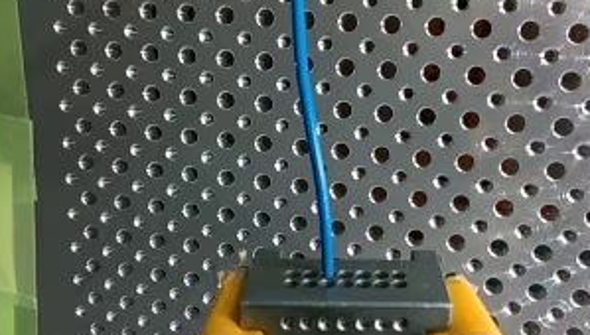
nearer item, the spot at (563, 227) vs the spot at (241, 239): The spot at (563, 227)
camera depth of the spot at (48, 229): 35.0 cm
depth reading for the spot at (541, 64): 25.7 cm
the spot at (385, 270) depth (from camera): 11.9 cm
